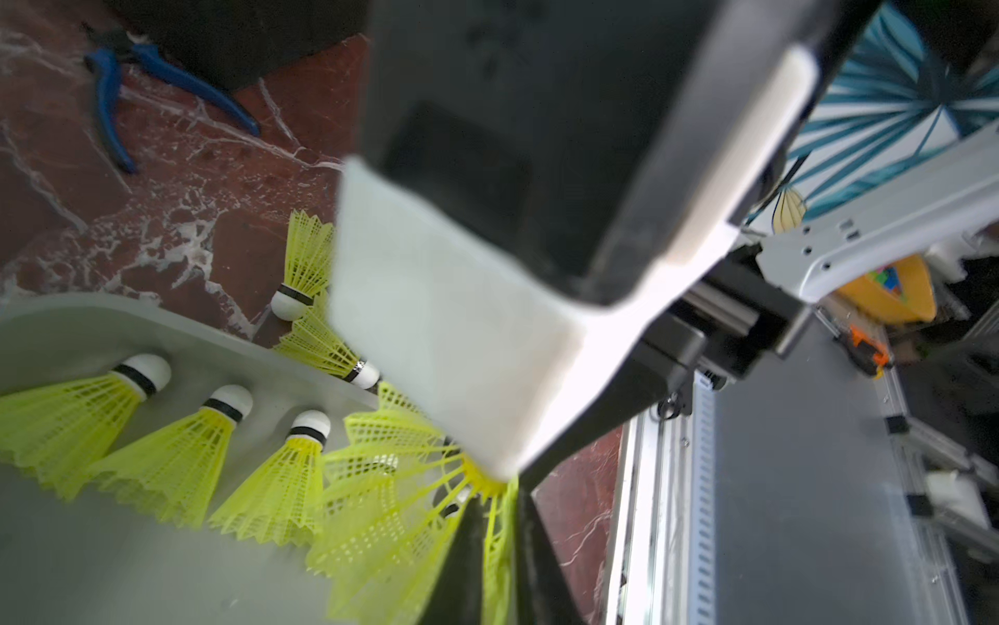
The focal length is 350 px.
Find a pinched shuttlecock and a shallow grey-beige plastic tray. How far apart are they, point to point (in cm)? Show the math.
Pinched shuttlecock: pixel (310, 235), depth ~ 28.1 cm
Shallow grey-beige plastic tray: pixel (95, 565), depth ~ 20.4 cm
Gap across the image ~ 21.3 cm
Depth gap = 28.1 - 20.4 = 7.7 cm
Total distance = sqrt(gap across the image**2 + depth gap**2) = sqrt(21.3**2 + 7.7**2) = 22.6 cm
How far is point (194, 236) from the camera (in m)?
0.29
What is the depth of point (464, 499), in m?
0.11
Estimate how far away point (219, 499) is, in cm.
23.6
